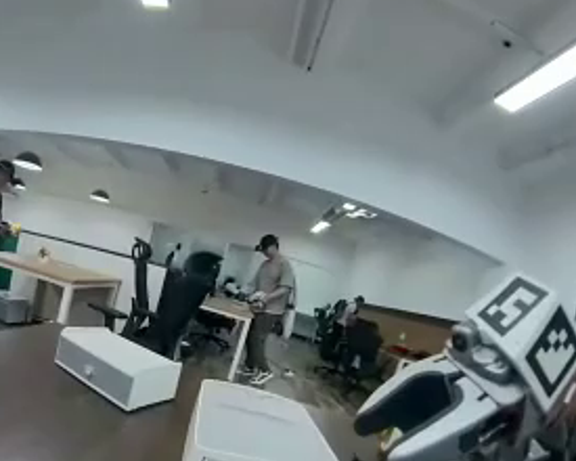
Estimate the real-world distance between pixel (300, 411) and pixel (3, 101). I need it in m. -> Roughly 4.54 m.
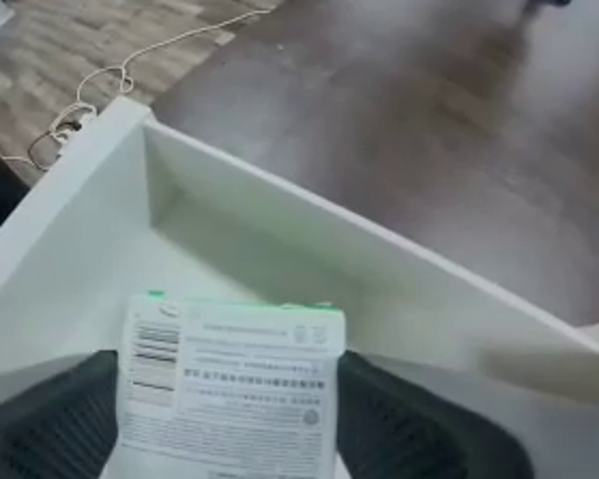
Estimate the real-world distance between the small package at (226, 462) and pixel (439, 136). I need it in m. -> Roughly 0.20 m.
